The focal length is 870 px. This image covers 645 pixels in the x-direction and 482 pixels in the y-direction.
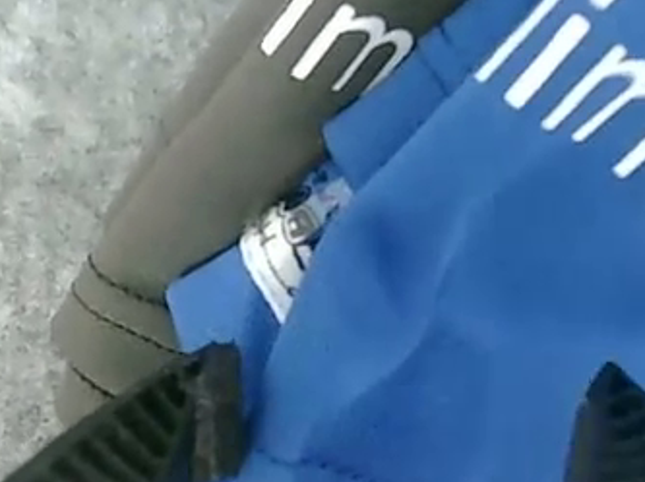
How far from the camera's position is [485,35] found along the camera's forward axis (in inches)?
4.77

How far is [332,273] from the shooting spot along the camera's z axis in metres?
0.12

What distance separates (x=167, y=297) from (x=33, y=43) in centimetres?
5.3

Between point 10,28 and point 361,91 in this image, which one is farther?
point 10,28

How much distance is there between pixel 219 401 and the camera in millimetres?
119

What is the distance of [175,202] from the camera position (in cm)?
13.4

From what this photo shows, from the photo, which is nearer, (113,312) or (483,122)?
(483,122)

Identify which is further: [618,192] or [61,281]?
[61,281]

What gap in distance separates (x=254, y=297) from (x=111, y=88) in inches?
2.01

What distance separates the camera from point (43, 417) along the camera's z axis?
191 mm

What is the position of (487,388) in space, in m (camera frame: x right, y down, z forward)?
(0.024, 0.021, 0.128)

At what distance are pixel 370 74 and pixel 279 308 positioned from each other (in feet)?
0.12

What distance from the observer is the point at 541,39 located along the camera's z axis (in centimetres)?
11.7

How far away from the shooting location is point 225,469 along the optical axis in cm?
12.3

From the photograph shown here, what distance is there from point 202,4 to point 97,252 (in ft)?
0.15

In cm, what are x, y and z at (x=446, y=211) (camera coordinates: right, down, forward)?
(1.7, -0.4, 12.1)

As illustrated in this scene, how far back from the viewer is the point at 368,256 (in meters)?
0.12
